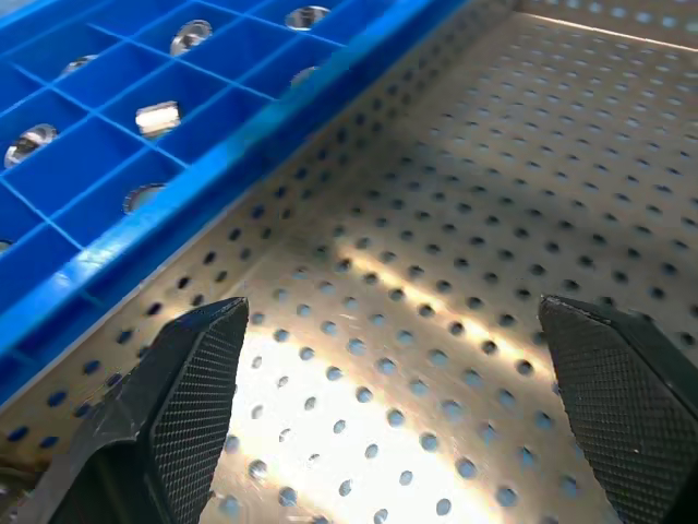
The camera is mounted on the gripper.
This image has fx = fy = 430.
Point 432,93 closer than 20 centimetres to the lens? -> no
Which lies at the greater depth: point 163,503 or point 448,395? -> The farther one is point 448,395.
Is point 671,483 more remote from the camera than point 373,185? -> no
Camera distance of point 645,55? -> Looks like 30.8 centimetres.
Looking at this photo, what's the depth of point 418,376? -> Looks like 19.2 centimetres.
